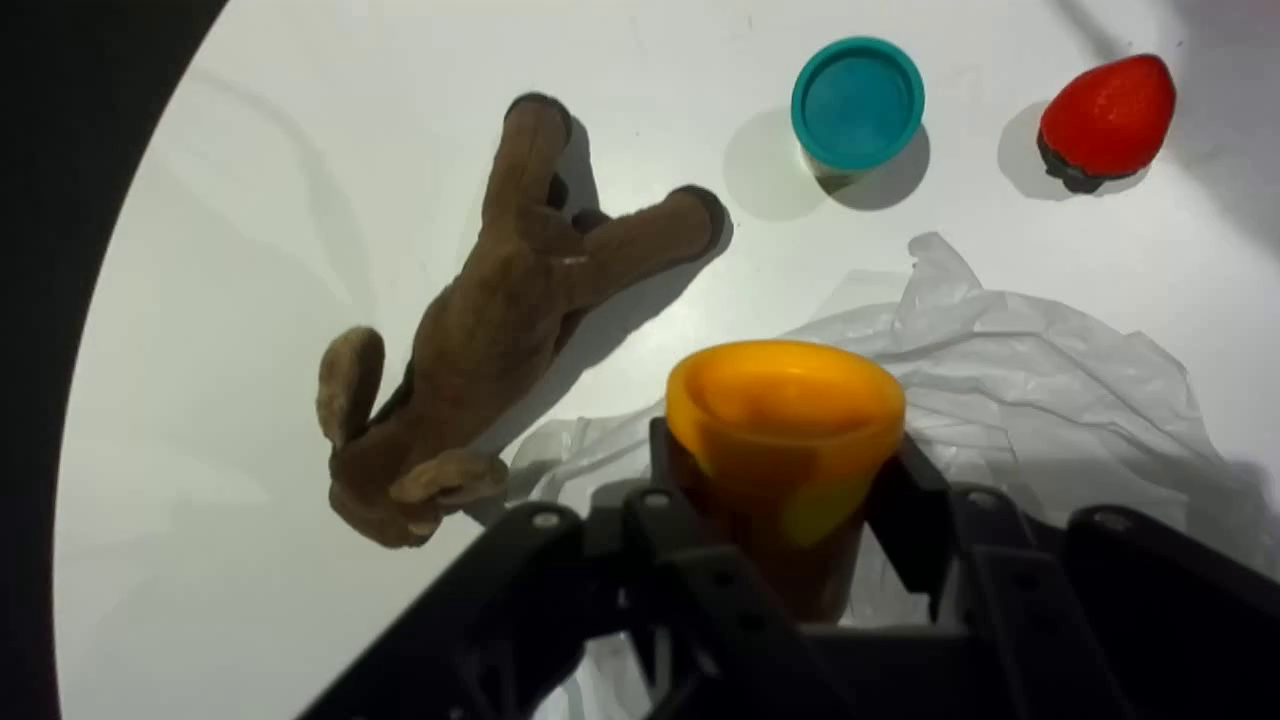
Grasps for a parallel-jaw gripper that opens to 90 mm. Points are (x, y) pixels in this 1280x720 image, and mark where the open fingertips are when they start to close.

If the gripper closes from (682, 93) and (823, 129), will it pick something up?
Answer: No

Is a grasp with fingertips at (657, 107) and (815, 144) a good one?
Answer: No

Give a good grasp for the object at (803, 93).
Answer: [[768, 104], [932, 150]]

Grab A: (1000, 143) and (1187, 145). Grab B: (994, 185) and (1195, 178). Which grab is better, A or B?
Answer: A

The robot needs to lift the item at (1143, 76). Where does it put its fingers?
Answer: [[1047, 70], [1144, 196]]

